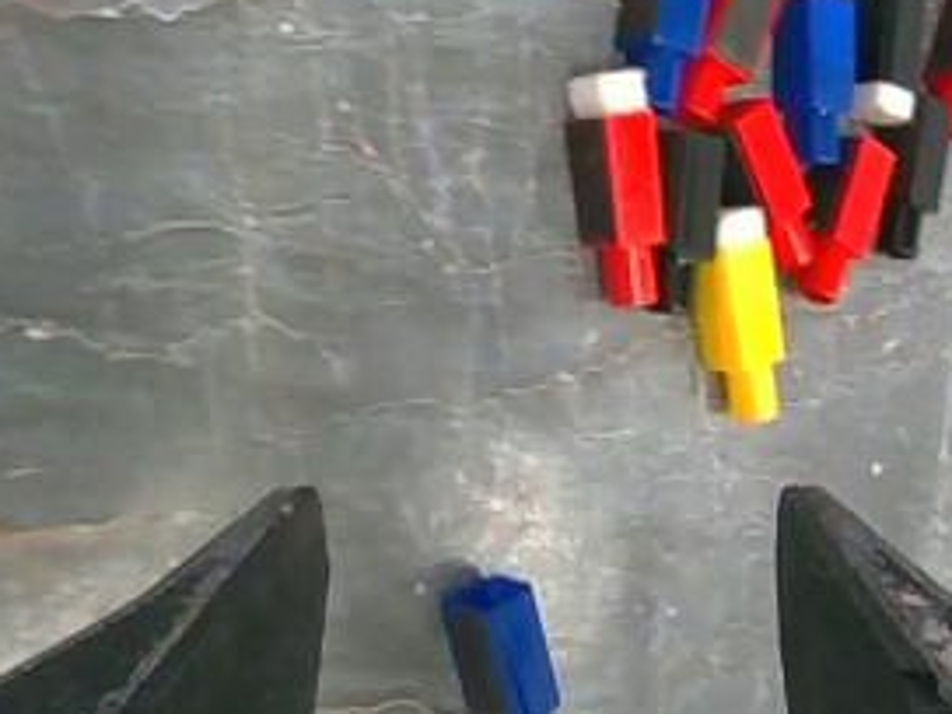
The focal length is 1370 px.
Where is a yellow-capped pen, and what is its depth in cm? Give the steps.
Location: (736, 292)
Edge pixels: (726, 210), (752, 421)
Size in pixels = √((752 − 726)² + (421 − 210)²) = 213 px
True size ≈ 4.2 cm
Distance from the camera = focal length × true size ÷ size in pixels = 1370 × 4.2 ÷ 213 = 27.0 cm
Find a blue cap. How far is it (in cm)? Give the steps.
Location: (495, 631)
Edge pixels: (463, 686), (551, 662)
Size in pixels = √((551 − 463)² + (686 − 662)²) = 91 px
True size ≈ 1.5 cm
Distance from the camera = focal length × true size ÷ size in pixels = 1370 × 1.5 ÷ 91 = 22.6 cm
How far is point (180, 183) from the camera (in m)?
0.20
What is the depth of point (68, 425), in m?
0.20
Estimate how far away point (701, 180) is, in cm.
24.8
